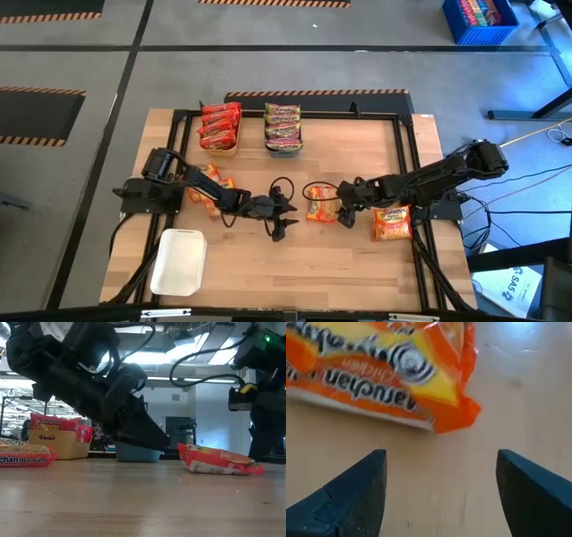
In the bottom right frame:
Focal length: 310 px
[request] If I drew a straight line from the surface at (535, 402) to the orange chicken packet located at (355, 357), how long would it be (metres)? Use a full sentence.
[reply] The orange chicken packet located at (355, 357) lies at a distance from the surface at (535, 402) of about 0.120 metres.
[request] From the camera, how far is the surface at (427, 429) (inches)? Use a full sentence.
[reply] The distance between the lens and the surface at (427, 429) is 6.8 inches.
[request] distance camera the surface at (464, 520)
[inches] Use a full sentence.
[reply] The surface at (464, 520) lies at roughly 5.8 inches from the camera.
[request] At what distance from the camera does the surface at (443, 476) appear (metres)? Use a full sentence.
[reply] The camera is separated from the surface at (443, 476) by 0.158 metres.
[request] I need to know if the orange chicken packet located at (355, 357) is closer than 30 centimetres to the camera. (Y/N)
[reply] Y.
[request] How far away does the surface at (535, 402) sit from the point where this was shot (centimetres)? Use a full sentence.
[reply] Measured from the camera, the surface at (535, 402) is 20.0 centimetres away.
